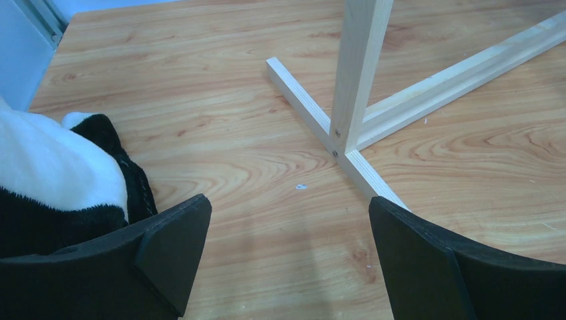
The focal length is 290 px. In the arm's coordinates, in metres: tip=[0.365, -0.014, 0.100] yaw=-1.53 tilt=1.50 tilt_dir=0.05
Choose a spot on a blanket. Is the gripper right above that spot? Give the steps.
Blanket: pixel (61, 173)
Where the gripper would land: (295, 254)
Error right in the picture ≈ -0.120 m
Error up in the picture ≈ 0.009 m
Picture right, in the arm's axes = (cos(yaw), sin(yaw)) = (cos(-1.53), sin(-1.53)) = (0.041, -0.999)
Picture up, in the arm's axes = (-sin(yaw), cos(yaw)) = (0.999, 0.041)
Move = error right × picture right + error up × picture up = -0.120 × (0.041, -0.999) + 0.009 × (0.999, 0.041) = (0.004, 0.120) m
New position = tip + move = (0.365, -0.014) + (0.004, 0.120) = (0.369, 0.106) m
Distance to move = √(0.004² + 0.120²) = 0.120 m
Lined up (within 0.02 m)? 0.120 ≥ 0.02, so no
